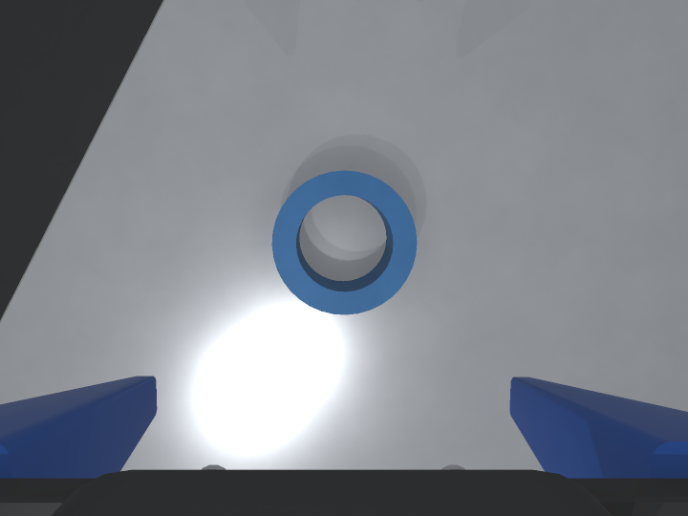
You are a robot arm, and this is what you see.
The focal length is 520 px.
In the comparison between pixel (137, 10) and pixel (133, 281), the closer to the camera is pixel (133, 281).
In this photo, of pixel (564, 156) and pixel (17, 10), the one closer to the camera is pixel (564, 156).
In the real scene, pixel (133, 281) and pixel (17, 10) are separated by 116 centimeters, point to point.
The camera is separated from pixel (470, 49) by 44 centimeters.
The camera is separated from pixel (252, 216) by 45 centimeters.
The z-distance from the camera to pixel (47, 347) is 46 centimeters.
